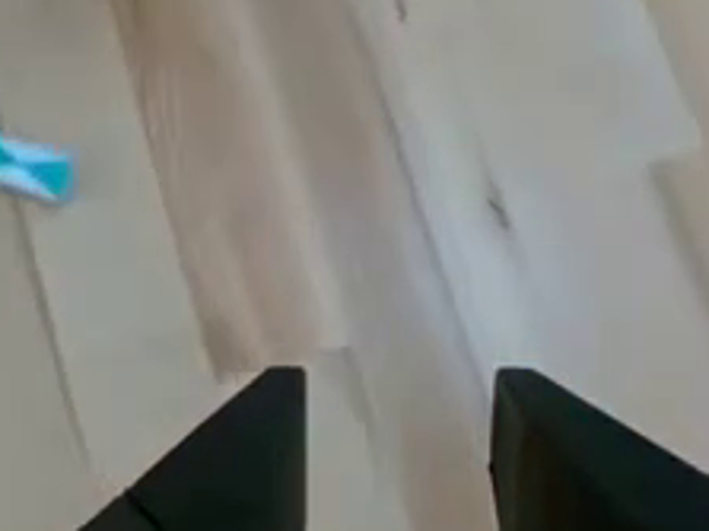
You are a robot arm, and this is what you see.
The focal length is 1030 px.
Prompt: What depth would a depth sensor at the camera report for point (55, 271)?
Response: 0.319m.

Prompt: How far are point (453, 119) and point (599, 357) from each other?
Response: 0.089m.

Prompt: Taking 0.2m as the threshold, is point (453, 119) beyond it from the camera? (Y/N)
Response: Y.

